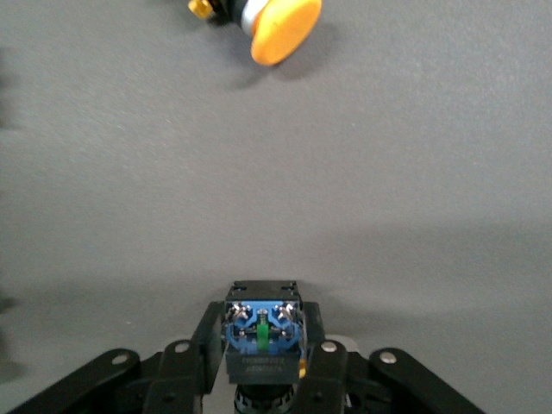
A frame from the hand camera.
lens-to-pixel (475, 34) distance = 15.9 cm.
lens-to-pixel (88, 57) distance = 16.5 cm.
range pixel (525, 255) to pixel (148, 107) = 20.5 cm.
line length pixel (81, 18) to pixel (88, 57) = 1.9 cm.
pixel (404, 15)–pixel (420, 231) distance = 10.6 cm.
